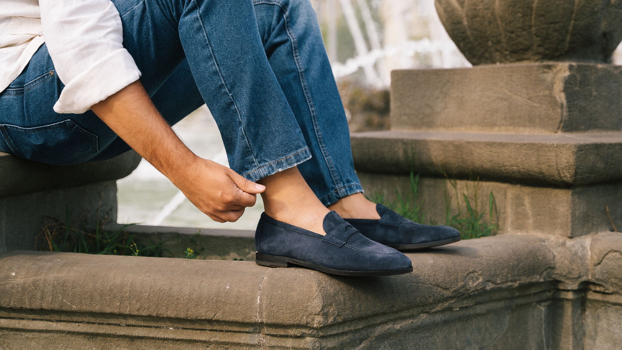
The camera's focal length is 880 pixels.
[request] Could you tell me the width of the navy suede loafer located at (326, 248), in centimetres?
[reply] 10.6
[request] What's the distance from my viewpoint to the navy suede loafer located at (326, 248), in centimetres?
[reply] 153.4
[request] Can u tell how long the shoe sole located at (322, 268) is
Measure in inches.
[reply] 11.1
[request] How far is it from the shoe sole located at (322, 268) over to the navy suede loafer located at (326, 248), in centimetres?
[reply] 3.6
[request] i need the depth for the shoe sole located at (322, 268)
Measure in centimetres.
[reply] 152.4
